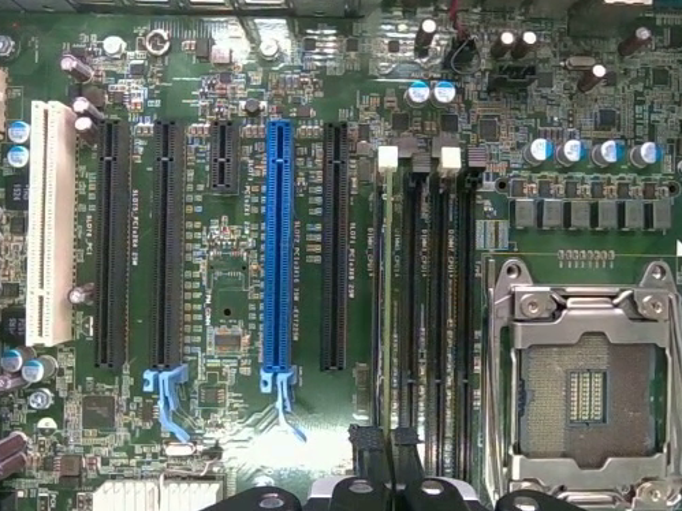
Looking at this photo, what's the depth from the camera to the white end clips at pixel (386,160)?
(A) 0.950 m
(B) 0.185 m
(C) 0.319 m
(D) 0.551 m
B
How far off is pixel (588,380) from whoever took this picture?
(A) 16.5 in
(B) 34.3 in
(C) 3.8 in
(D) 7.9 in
D
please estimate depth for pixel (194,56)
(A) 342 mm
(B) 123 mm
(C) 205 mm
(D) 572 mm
C
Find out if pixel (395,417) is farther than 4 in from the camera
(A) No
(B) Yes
B
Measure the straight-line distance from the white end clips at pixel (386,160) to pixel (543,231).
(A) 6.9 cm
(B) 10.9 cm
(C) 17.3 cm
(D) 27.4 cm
A
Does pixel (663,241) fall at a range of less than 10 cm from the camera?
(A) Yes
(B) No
B
